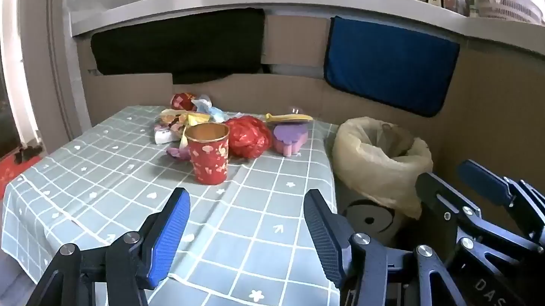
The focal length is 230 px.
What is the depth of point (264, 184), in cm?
35.0
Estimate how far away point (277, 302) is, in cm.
17.3
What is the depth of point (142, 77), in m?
0.699
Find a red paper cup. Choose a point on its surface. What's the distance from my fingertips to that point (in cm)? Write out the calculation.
Where the fingertips would meet: pixel (244, 191), depth ~ 13.1 cm
Red paper cup: pixel (214, 162), depth ~ 32.8 cm
Ahead = object depth - fingertip depth = 32.8 - 13.1 = 19.7 cm
Right of the fingertips ~ -4.4 cm
Down from the fingertips ~ 1.0 cm
Distance = sqrt(ahead**2 + right**2 + down**2) = sqrt(19.7**2 + (-4.4)**2 + 1.0**2) = 20.2 cm
